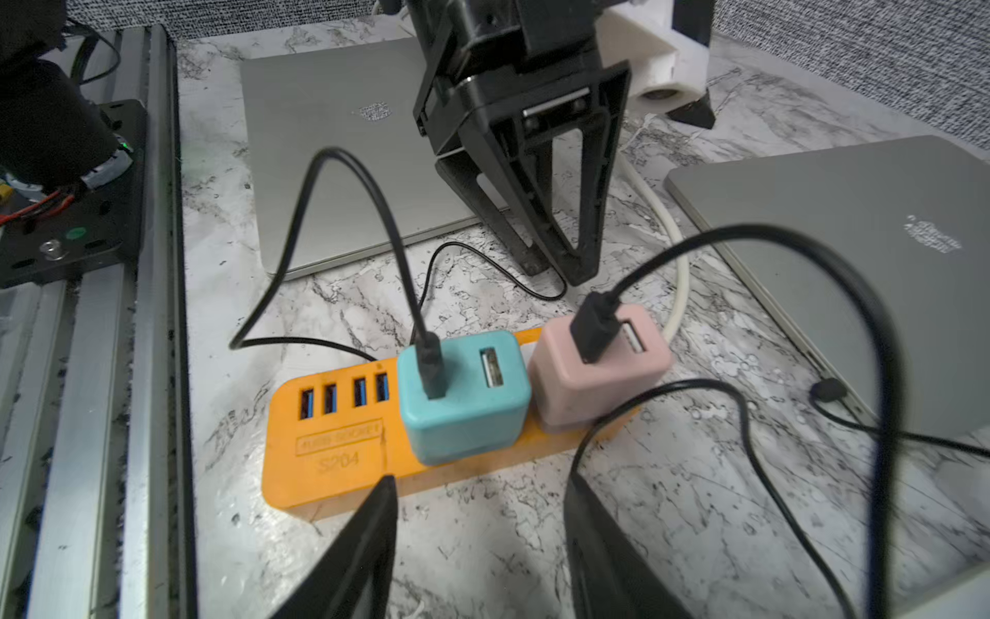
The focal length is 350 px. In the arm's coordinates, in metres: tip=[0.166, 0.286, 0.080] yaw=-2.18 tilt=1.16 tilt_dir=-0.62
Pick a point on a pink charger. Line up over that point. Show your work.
Pink charger: pixel (579, 390)
Spot straight below the gripper: (478, 538)
Error right in the image ~ 0.029 m
Error up in the image ~ 0.028 m
Image right, in the arm's axes = (cos(yaw), sin(yaw)) = (cos(-2.18), sin(-2.18)) = (-0.572, -0.820)
Image up, in the arm's axes = (-sin(yaw), cos(yaw)) = (0.820, -0.572)
Move = error right * image right + error up * image up = 0.029 * (-0.572, -0.820) + 0.028 * (0.820, -0.572) = (0.006, -0.040) m
Target = tip + move = (0.166, 0.286) + (0.006, -0.040) = (0.172, 0.246) m
Distance to move = sqrt(0.006**2 + (-0.040)**2) = 0.040 m
Lined up already (within 0.02 m)? 0.040 >= 0.02, so no
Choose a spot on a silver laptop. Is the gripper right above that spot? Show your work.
Silver laptop: pixel (892, 200)
Spot straight below the gripper: (478, 538)
Error right in the image ~ 0.330 m
Error up in the image ~ 0.219 m
Image right, in the arm's axes = (cos(yaw), sin(yaw)) = (cos(-2.18), sin(-2.18)) = (-0.572, -0.820)
Image up, in the arm's axes = (-sin(yaw), cos(yaw)) = (0.820, -0.572)
Move = error right * image right + error up * image up = 0.330 * (-0.572, -0.820) + 0.219 * (0.820, -0.572) = (-0.009, -0.396) m
Target = tip + move = (0.166, 0.286) + (-0.009, -0.396) = (0.157, -0.110) m
Distance to move = sqrt((-0.009)**2 + (-0.396)**2) = 0.396 m
Lined up (within 0.02 m)? 0.396 >= 0.02, so no
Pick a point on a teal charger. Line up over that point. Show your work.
Teal charger: pixel (462, 424)
Spot straight below the gripper: (478, 538)
Error right in the image ~ -0.008 m
Error up in the image ~ 0.018 m
Image right, in the arm's axes = (cos(yaw), sin(yaw)) = (cos(-2.18), sin(-2.18)) = (-0.572, -0.820)
Image up, in the arm's axes = (-sin(yaw), cos(yaw)) = (0.820, -0.572)
Move = error right * image right + error up * image up = -0.008 * (-0.572, -0.820) + 0.018 * (0.820, -0.572) = (0.019, -0.004) m
Target = tip + move = (0.166, 0.286) + (0.019, -0.004) = (0.185, 0.282) m
Distance to move = sqrt(0.019**2 + (-0.004)**2) = 0.019 m
Lined up already (within 0.02 m)? 0.019 < 0.02, so yes
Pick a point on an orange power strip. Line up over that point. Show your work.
Orange power strip: pixel (338, 441)
Spot straight below the gripper: (478, 538)
Error right in the image ~ -0.057 m
Error up in the image ~ 0.025 m
Image right, in the arm's axes = (cos(yaw), sin(yaw)) = (cos(-2.18), sin(-2.18)) = (-0.572, -0.820)
Image up, in the arm's axes = (-sin(yaw), cos(yaw)) = (0.820, -0.572)
Move = error right * image right + error up * image up = -0.057 * (-0.572, -0.820) + 0.025 * (0.820, -0.572) = (0.053, 0.032) m
Target = tip + move = (0.166, 0.286) + (0.053, 0.032) = (0.219, 0.318) m
Distance to move = sqrt(0.053**2 + 0.032**2) = 0.062 m
Lined up already (within 0.02 m)? 0.062 >= 0.02, so no
